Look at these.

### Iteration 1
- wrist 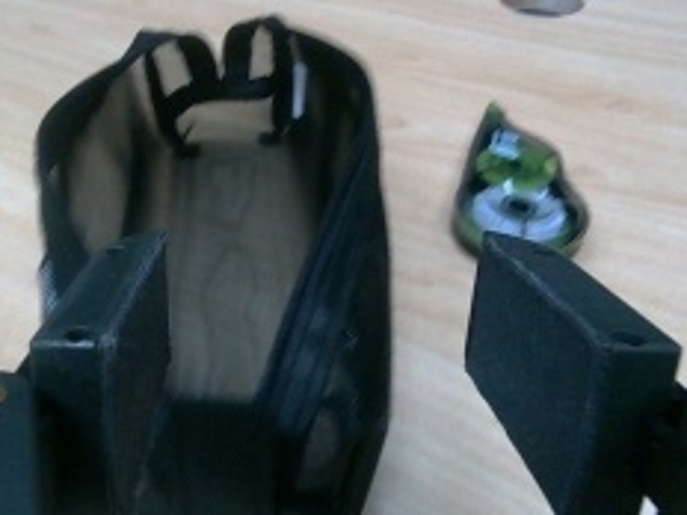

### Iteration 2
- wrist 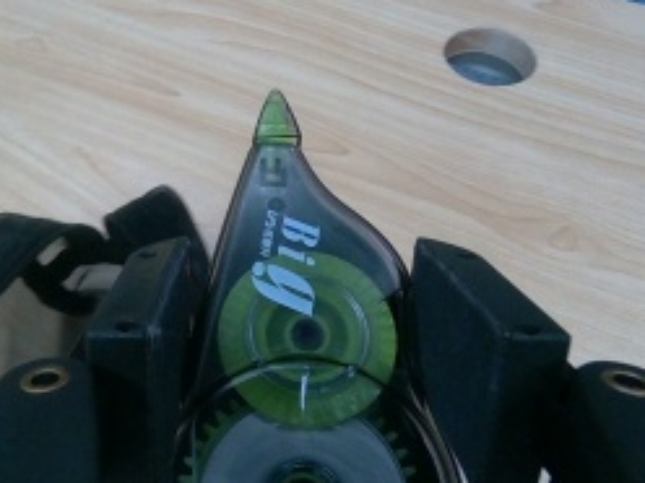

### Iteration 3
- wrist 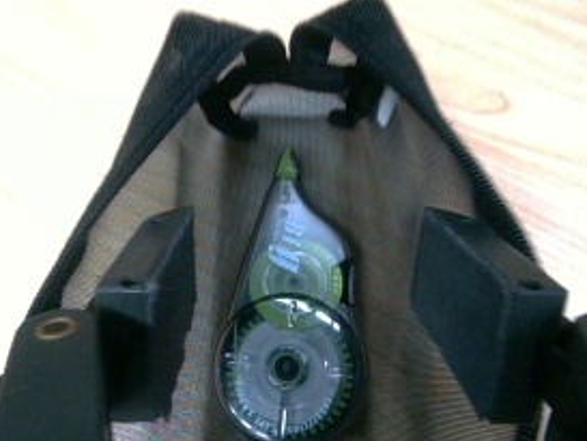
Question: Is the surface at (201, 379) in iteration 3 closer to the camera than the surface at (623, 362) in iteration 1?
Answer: no

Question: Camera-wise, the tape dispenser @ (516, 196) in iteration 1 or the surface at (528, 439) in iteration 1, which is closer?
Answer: the surface at (528, 439) in iteration 1


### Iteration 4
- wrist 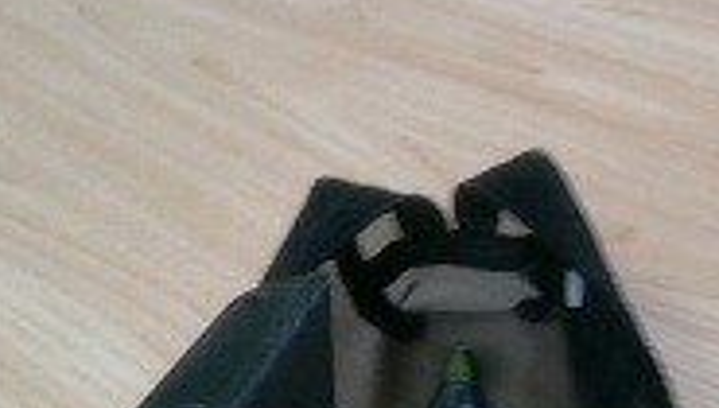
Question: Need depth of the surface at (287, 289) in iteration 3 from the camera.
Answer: 15.4 cm

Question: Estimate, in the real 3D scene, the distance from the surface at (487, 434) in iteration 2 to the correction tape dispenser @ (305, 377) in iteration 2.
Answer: 2.4 cm

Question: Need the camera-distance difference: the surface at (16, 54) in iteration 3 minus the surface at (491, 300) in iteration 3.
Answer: 13.4 cm

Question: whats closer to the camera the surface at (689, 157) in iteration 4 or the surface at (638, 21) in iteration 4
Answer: the surface at (689, 157) in iteration 4

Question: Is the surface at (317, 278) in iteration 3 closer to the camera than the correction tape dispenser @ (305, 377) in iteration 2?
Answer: no

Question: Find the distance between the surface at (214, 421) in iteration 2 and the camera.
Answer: 7.6 cm

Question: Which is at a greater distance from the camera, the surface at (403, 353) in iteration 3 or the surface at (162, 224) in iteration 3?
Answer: the surface at (403, 353) in iteration 3

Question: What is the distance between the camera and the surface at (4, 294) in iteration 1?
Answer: 23.3 cm

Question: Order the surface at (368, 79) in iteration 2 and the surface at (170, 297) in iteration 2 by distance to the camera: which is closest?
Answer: the surface at (170, 297) in iteration 2

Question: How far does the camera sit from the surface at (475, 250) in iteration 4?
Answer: 23.1 cm

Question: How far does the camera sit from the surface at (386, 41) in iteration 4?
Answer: 37.3 cm

